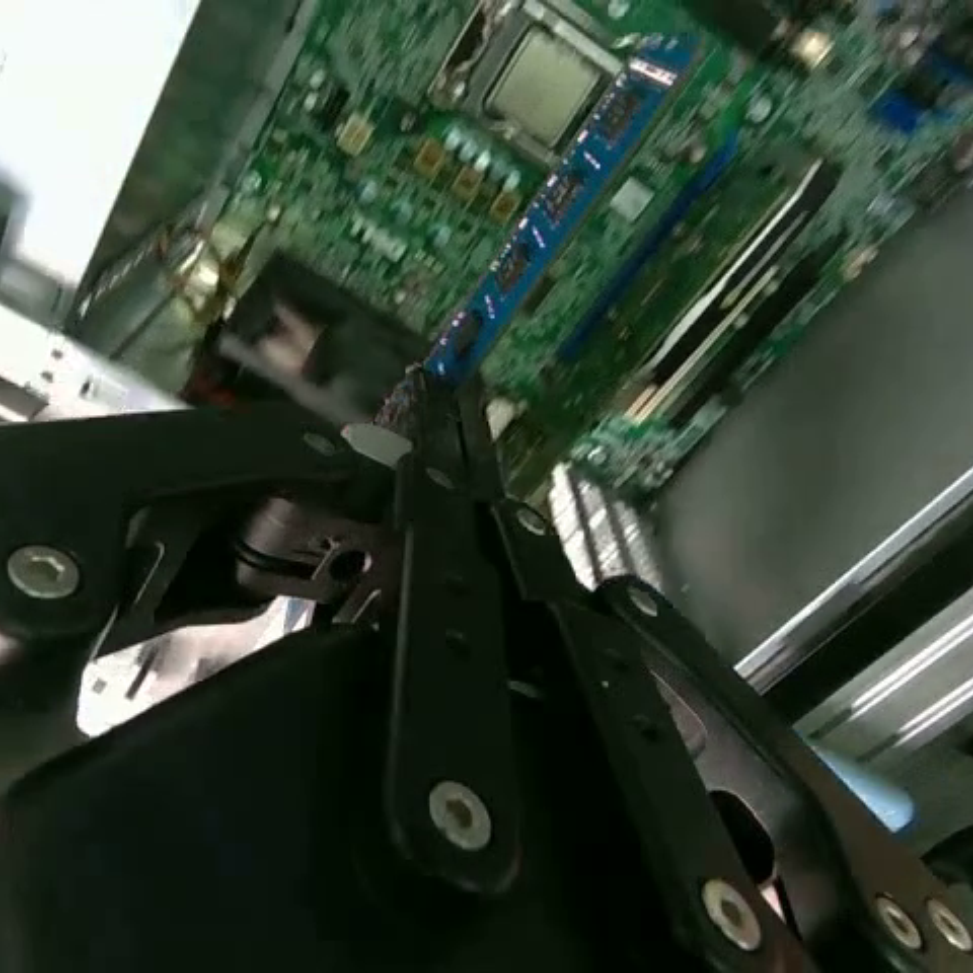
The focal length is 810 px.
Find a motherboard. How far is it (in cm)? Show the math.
Position in the image: (712, 173)
Opposite edges: (223, 248), (878, 248)
Size in pixels = 878 - 223 = 655 px
Real size ~ 27.1 cm
Depth = focal length * real size / size in pixels = 810 * 27.1 / 655 = 33.5 cm
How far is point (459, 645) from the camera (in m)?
0.087
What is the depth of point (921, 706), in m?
0.470
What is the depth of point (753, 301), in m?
0.337
